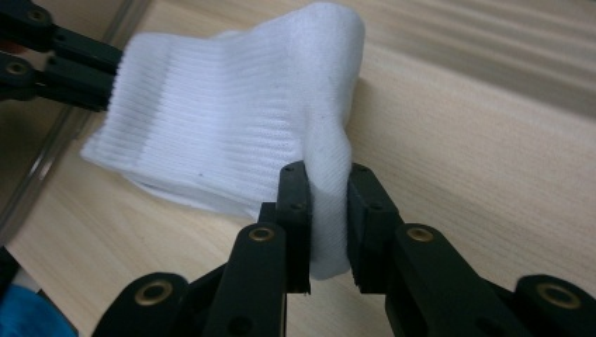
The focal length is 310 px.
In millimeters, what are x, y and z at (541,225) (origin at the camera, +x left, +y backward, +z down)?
(-88, -110, 21)

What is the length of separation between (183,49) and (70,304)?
0.485 ft

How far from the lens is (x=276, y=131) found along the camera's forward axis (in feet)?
0.340

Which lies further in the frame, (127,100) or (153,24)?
(153,24)

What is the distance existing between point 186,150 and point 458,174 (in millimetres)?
112

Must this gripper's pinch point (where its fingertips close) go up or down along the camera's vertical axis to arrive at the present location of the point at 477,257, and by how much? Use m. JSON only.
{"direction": "down", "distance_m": 0.027}

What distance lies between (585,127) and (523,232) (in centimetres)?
4.5

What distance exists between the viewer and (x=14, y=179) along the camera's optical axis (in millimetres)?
195

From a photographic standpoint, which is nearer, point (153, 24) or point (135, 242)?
point (135, 242)

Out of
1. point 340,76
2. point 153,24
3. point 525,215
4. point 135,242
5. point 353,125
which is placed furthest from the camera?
point 153,24

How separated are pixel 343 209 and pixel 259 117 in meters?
0.049

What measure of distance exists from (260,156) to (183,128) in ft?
0.155

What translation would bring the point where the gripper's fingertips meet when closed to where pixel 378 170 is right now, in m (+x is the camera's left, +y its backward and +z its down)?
(-0.026, -0.018, -0.005)

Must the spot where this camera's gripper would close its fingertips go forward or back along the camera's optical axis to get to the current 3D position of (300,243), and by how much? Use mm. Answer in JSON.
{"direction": "back", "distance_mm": 40}

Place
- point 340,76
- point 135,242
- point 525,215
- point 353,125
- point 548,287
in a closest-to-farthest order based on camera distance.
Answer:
point 548,287 → point 340,76 → point 525,215 → point 353,125 → point 135,242

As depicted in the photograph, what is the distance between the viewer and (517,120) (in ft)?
0.389

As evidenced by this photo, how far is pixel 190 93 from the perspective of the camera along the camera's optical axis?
139 mm

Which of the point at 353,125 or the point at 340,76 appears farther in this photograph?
the point at 353,125

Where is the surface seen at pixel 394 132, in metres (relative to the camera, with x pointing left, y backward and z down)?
(-0.042, -0.132, -0.015)

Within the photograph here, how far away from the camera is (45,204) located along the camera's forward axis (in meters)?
0.183

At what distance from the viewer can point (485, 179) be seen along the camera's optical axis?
11.8cm

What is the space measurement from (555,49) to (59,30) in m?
0.218

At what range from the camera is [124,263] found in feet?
0.521

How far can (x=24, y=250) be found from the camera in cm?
18.1

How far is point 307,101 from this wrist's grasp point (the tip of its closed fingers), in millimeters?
34

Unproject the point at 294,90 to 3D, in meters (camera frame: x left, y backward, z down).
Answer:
(0.001, -0.098, -0.025)

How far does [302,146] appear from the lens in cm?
9.2
